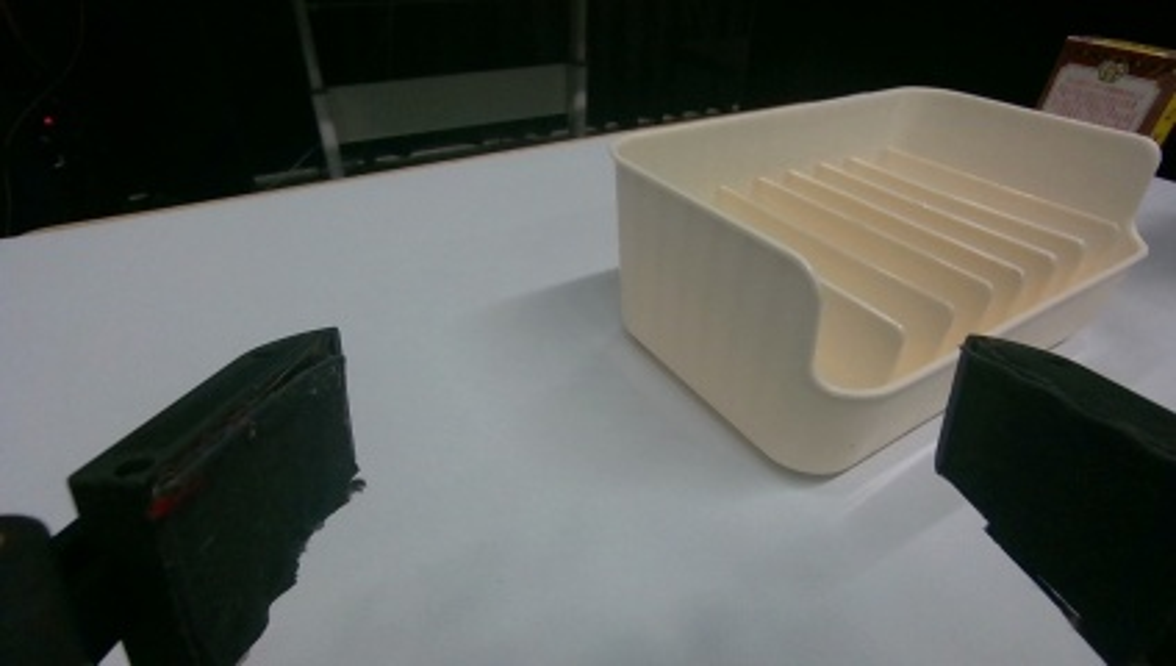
Can I get the width of the tray, in mm? Leave out the unit.
243

How far away does the tray sit from the point where this was shot, in mm? Leave out the unit.
203

